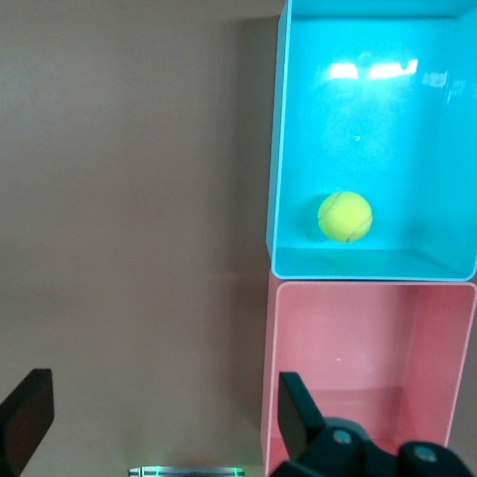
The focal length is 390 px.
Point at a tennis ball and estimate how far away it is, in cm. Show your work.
Position in the image: (345, 216)
Opposite edges: (318, 217), (372, 217)
Apparent size = 372 − 318 = 54 px
True size ≈ 6.4 cm
Depth = focal length × true size ÷ apparent size = 390 × 6.4 ÷ 54 = 46.2 cm
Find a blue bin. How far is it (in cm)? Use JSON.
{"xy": [394, 86], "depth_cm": 48.9}
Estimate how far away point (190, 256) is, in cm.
54.8
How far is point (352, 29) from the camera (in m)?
0.473
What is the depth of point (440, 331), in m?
0.513
